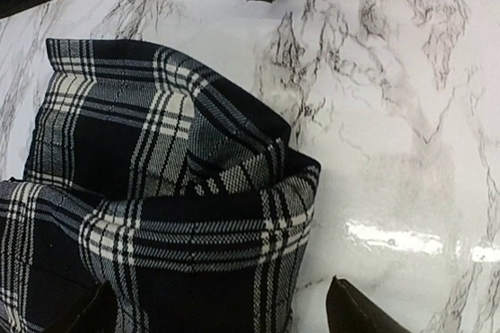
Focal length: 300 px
Which way should the end effector shift to line up with the plaid cloth at pixel (188, 258), left or right?
[a] left
[b] right
Answer: a
In the wrist camera's image, what's the vertical gap between the plaid cloth at pixel (188, 258) and the gripper's pointing direction?
Answer: Up 1.2 cm
